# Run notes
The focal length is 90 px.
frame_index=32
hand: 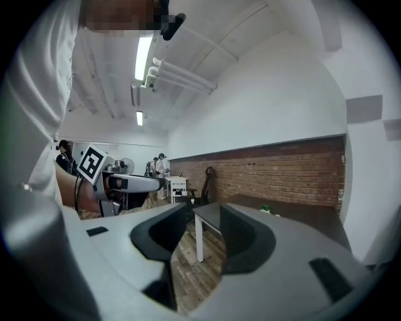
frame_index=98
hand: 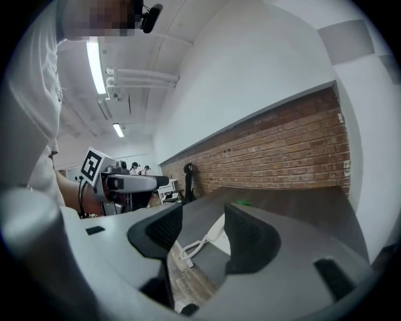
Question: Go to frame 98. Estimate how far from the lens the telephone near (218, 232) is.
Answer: About 36 cm.

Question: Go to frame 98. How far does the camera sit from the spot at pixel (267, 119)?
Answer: Around 68 cm.

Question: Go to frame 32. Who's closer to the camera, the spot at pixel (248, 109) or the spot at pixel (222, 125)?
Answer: The spot at pixel (248, 109).

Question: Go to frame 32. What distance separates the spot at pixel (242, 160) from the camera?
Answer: Roughly 136 cm from the viewpoint.

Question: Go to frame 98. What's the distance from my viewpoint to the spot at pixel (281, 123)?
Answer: Its depth is about 59 cm.

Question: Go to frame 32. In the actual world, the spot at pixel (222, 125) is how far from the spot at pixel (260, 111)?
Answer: I get 66 cm.

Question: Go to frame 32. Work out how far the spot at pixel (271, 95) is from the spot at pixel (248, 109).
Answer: 35 cm

